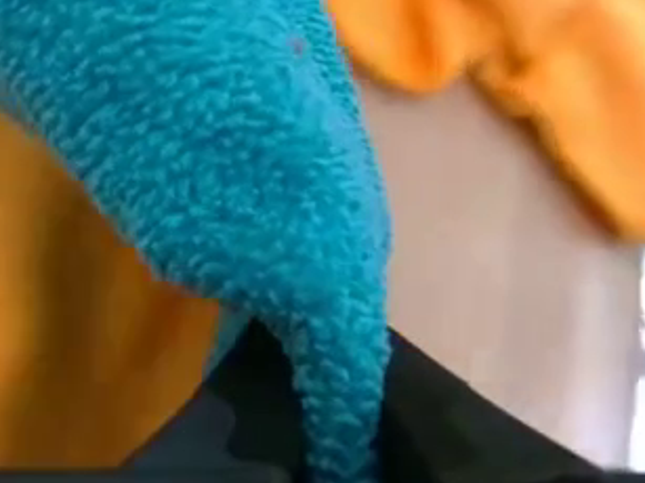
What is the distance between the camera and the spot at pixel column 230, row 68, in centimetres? approximately 8.1 centimetres
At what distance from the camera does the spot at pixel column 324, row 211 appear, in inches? approximately 3.1 inches
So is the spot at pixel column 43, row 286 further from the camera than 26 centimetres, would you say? no
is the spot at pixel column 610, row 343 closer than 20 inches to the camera yes
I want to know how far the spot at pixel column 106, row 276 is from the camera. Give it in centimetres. approximately 15.5 centimetres
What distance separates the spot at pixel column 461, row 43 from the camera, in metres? approximately 0.254 metres
